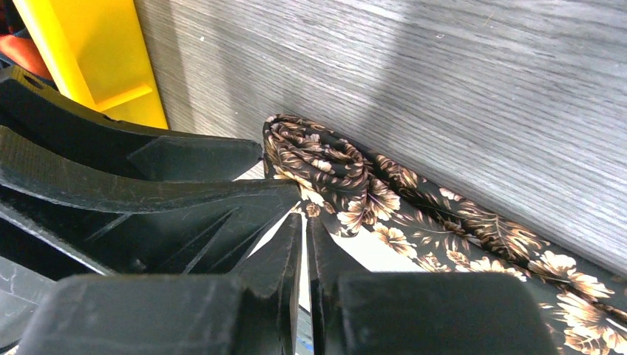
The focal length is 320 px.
- Work out whether the spot at (81, 35) or the spot at (528, 219) is the more distant one.
- The spot at (81, 35).
- Now find how far the spot at (208, 120) is from the spot at (18, 333).
- Close to 148 mm.
- Range to the spot at (18, 333)?
- The camera is 113 mm from the spot at (18, 333).
- Give me the range from the camera to the spot at (371, 130).
- I'd estimate 143 mm.
- Estimate how far from the lens the spot at (40, 222) is.
- Depth: 89 mm.
